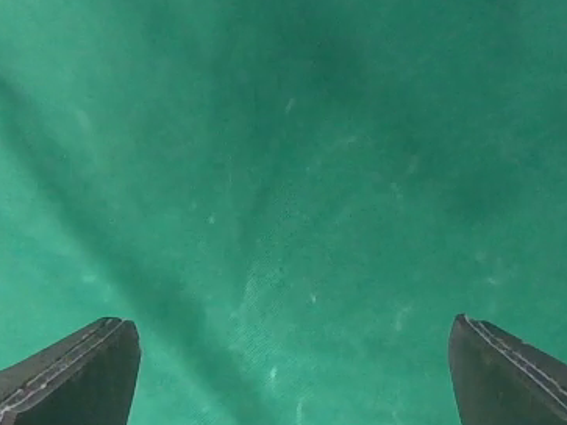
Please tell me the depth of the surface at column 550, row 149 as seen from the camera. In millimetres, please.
Around 155 mm.

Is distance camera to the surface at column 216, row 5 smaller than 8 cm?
No.

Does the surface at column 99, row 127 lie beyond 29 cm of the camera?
No.

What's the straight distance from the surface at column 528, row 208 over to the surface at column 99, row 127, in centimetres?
Around 11 cm.

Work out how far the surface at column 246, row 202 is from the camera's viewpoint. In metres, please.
Around 0.16 m.

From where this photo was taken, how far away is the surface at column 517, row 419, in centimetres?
Around 11 cm.

